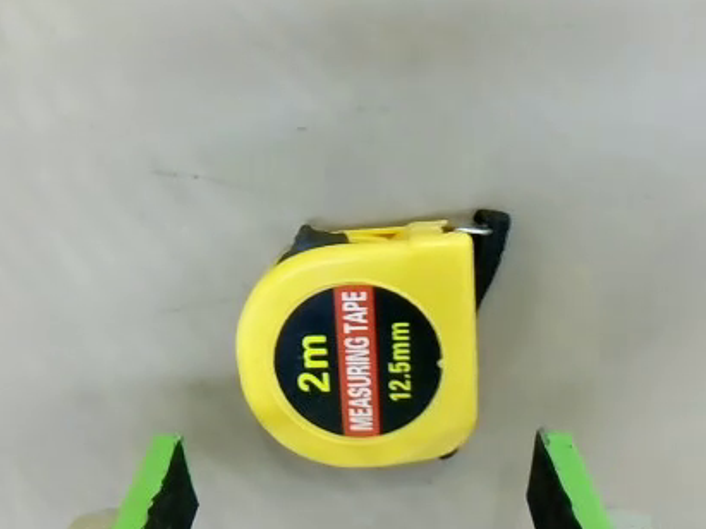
Question: Looking at this photo, what's the depth of the point at column 311, row 217?
A. 13.0in
B. 27.1in
C. 6.2in
Answer: C.

Question: Looking at this photo, what's the depth of the point at column 665, row 215?
A. 2.6in
B. 6.2in
C. 4.0in
D. 9.4in
Answer: B.

Question: Looking at this photo, what's the depth of the point at column 390, row 110?
A. 18.3in
B. 5.9in
C. 10.4in
D. 3.3in
Answer: B.

Question: Looking at this photo, what's the depth of the point at column 222, row 385?
A. 12.2in
B. 6.8in
C. 3.8in
Answer: B.

Question: Looking at this photo, what's the depth of the point at column 115, row 299?
A. 6.5in
B. 11.2in
Answer: A.

